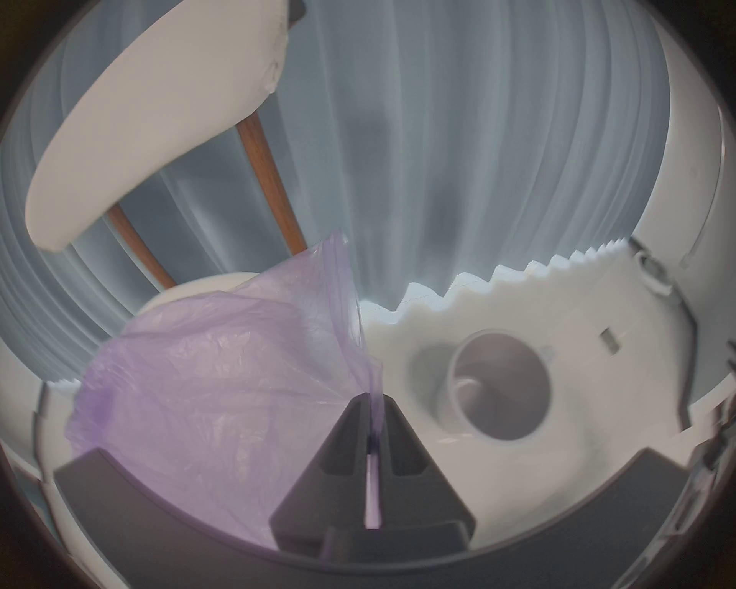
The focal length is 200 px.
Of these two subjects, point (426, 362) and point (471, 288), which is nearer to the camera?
point (426, 362)

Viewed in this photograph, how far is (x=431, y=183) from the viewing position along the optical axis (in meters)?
0.445

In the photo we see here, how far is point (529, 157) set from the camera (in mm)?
358

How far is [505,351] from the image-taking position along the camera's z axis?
388 mm

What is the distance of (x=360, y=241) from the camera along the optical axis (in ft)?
1.709

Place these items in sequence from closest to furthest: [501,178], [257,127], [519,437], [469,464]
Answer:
[257,127] → [519,437] → [469,464] → [501,178]

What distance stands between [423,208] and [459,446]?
64.2 centimetres

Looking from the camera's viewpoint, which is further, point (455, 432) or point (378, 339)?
point (378, 339)

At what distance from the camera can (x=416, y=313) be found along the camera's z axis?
0.697 metres

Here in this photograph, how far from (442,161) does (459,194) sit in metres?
0.090

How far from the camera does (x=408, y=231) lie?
0.489 m

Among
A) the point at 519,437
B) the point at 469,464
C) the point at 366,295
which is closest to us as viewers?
the point at 519,437

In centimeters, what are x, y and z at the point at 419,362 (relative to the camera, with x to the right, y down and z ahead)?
(16.2, 20.7, 58.2)

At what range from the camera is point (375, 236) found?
1.568 feet

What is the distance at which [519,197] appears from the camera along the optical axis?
0.449m

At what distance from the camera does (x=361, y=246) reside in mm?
534

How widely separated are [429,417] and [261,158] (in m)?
0.642

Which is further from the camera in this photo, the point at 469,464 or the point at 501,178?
the point at 501,178

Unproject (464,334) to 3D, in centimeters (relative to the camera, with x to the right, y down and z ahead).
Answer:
(32.9, 13.6, 62.3)

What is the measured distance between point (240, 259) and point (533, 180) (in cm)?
76.4

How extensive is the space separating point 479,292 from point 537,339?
0.286 m

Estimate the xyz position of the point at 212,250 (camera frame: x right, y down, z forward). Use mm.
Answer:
(-318, -91, 339)

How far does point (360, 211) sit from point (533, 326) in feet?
2.369
